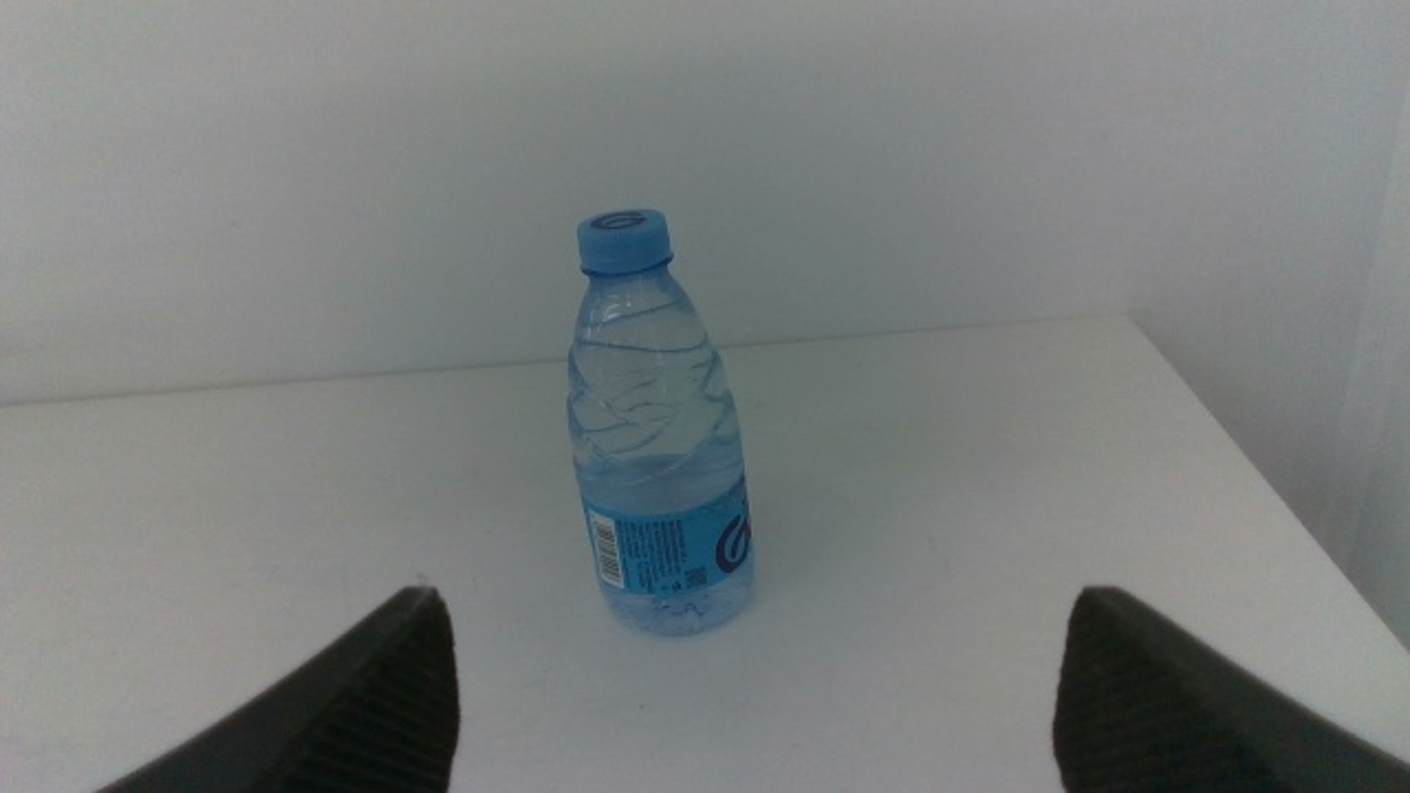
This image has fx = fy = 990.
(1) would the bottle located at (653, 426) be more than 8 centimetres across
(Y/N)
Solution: N
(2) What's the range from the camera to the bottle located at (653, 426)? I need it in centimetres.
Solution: about 35.3 centimetres
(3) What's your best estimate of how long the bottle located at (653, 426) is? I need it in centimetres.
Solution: about 15.9 centimetres
